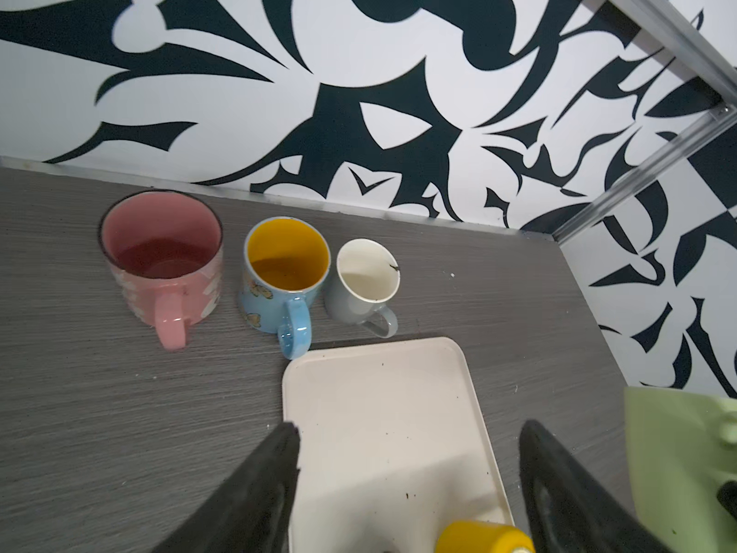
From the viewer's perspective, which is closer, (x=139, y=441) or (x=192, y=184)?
(x=139, y=441)

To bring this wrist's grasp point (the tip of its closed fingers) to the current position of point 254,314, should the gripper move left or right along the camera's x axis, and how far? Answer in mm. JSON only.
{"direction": "left", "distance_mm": 134}

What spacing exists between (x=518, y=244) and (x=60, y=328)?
760 millimetres

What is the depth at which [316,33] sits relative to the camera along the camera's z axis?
0.340 meters

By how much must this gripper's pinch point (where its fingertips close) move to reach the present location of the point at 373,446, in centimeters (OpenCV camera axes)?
(-0.3, 14.3, 28.2)

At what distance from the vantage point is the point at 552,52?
15.62 inches

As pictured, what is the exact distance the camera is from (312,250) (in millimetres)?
360

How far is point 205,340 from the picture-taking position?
368mm

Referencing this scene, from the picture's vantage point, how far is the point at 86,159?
413 millimetres

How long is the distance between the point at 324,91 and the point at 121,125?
0.235 meters

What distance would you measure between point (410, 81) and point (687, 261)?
0.672 metres

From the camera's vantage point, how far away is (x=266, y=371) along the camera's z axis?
1.234ft

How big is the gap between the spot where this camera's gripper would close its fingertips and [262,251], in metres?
0.297

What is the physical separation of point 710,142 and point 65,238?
41.19 inches

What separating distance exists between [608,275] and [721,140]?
32.9 centimetres

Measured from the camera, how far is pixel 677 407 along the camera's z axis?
0.612 feet

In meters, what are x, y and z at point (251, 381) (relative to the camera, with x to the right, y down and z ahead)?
(-0.128, 0.109, 0.366)

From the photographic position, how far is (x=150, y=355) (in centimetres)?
34.4

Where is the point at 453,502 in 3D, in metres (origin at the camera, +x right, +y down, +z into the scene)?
(0.108, 0.262, 0.383)

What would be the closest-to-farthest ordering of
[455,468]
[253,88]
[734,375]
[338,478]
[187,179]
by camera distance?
[338,478] → [253,88] → [455,468] → [187,179] → [734,375]

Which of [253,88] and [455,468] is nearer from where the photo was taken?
[253,88]

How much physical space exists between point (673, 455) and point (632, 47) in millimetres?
518

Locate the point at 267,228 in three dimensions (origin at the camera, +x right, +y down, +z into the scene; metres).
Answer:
(-0.102, -0.048, 0.335)

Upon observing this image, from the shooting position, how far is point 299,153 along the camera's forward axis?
46.2 cm

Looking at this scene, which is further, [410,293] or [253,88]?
[410,293]

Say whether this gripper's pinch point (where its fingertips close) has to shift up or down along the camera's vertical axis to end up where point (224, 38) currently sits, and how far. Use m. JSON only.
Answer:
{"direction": "up", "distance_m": 0.278}

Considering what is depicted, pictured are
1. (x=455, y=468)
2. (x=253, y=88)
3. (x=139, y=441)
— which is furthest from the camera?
(x=455, y=468)
